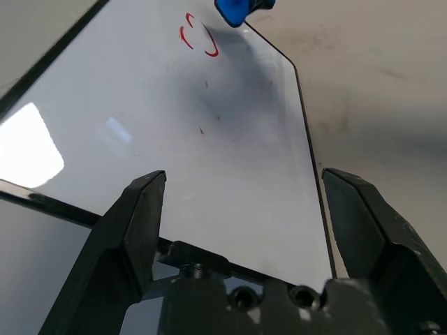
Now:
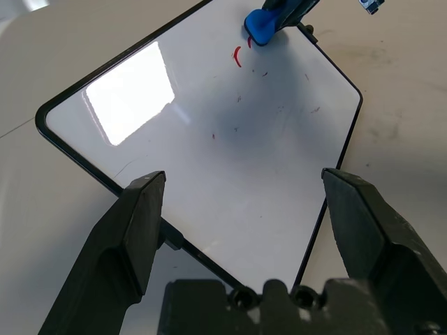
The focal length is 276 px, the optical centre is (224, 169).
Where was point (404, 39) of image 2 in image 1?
[343, 22]
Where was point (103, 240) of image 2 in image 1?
on the gripper
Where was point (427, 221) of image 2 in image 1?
hidden
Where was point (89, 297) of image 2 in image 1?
on the gripper
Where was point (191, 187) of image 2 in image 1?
hidden
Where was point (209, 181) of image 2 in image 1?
hidden
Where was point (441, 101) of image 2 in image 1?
[383, 84]
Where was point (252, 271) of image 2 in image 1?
hidden
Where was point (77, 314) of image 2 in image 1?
on the gripper
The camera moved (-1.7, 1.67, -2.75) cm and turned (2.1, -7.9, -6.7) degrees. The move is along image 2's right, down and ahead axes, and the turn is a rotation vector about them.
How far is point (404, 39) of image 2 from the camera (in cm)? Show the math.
Same point in image 1: (343, 22)
Lens distortion: small
Corrected for the turn = (343, 22) rotated by (-2.1, 7.9, 6.7) degrees = (406, 42)
Parallax in y = 42 − 39 = 3 px, too small to triangulate
Depth ≈ 41.8 cm
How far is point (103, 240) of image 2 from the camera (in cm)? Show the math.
Same point in image 1: it moves with the camera, so can't triangulate
Depth ≈ 7.7 cm
